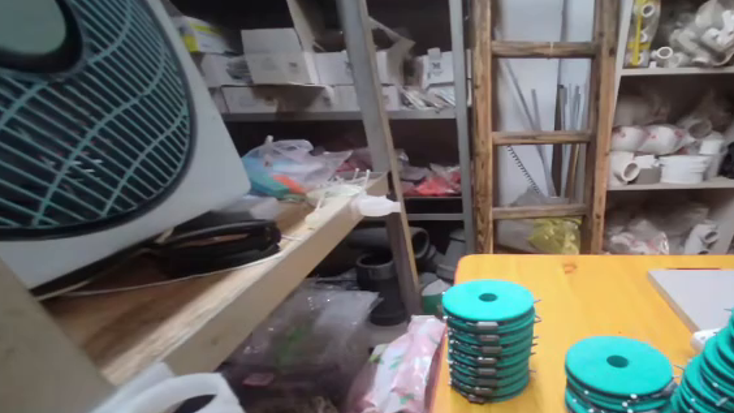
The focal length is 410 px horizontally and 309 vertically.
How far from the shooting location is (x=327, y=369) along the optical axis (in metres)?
0.524

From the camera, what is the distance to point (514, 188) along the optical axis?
1467 mm

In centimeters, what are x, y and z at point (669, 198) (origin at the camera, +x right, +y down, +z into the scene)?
(115.2, -6.7, 140.4)

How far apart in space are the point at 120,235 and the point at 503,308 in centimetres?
26.1

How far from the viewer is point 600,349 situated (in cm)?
27.3

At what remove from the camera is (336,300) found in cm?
67.7

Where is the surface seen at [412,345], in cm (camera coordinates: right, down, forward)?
(4.9, 21.7, 46.9)

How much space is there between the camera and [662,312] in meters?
0.436

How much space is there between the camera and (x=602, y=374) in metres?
0.247

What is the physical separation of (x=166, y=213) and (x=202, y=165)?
0.220 ft

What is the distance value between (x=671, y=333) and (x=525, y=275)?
9.58 inches

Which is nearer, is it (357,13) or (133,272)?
(133,272)

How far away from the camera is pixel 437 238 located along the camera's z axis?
4.864 ft

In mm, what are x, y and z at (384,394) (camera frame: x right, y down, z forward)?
(13, 251, 396)

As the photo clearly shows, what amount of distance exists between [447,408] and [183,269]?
26.5 cm

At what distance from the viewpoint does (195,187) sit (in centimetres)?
37.2

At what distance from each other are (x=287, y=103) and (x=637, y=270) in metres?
1.114

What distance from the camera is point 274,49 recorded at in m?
1.248

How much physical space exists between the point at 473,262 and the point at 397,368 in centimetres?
31.3
